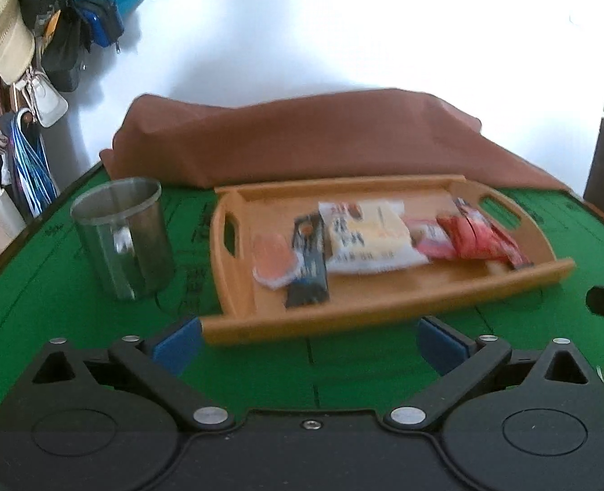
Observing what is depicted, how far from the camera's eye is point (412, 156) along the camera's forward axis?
1.712 feet

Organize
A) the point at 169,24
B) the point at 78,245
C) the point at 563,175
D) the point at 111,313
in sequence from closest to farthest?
1. the point at 111,313
2. the point at 78,245
3. the point at 169,24
4. the point at 563,175

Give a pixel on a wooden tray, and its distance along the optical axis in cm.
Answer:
(404, 308), 25.4 cm

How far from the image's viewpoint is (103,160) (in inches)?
24.17

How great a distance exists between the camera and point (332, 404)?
206mm

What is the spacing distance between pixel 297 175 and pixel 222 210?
17.7 cm

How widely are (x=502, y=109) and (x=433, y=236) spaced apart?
0.956m

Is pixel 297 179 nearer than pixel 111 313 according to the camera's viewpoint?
No

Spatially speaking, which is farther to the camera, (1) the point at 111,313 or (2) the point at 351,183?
(2) the point at 351,183

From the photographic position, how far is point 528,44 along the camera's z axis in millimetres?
811

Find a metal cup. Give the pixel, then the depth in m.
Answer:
(126, 240), 0.238 m

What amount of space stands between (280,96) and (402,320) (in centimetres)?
82.5

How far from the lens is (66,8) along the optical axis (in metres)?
0.451

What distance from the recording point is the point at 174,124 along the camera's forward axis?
1.562 ft

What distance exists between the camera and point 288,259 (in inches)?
11.74

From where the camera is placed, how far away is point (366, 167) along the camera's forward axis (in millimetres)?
503

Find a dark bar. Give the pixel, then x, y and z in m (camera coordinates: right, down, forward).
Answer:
(309, 263), at (0.007, 0.016, 0.299)

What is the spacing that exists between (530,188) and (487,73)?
608mm

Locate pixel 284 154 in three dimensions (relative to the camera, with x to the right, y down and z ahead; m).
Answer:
(-0.028, -0.142, 0.512)

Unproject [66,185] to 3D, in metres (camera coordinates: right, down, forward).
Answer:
(-0.852, -0.210, 0.981)
